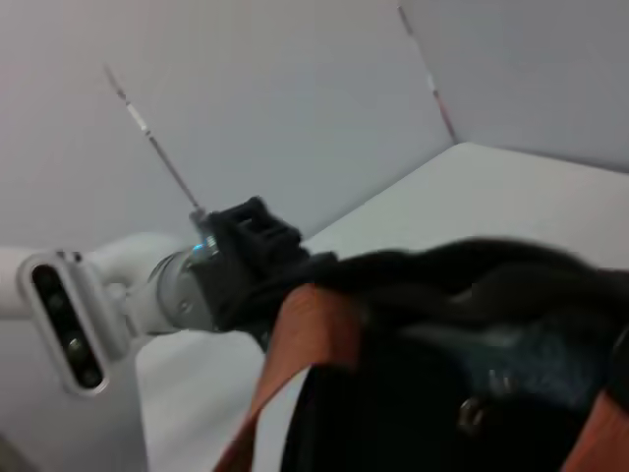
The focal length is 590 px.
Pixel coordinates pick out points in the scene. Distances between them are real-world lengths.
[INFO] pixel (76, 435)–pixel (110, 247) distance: 49.8 cm
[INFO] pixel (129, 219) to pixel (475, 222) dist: 45.6 cm
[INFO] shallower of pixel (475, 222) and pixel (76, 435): Pixel (475, 222)
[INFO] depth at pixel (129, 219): 81.2 cm
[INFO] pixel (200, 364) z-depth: 73.5 cm
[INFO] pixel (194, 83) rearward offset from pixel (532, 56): 10.4 cm
